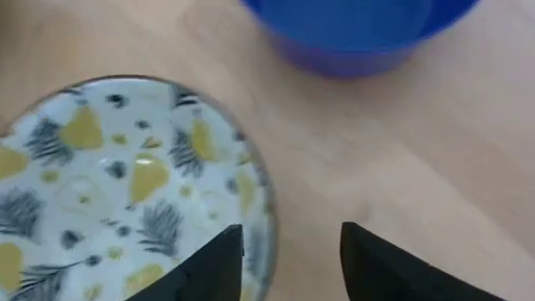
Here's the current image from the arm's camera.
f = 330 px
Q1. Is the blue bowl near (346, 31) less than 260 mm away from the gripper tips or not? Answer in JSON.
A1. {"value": true}

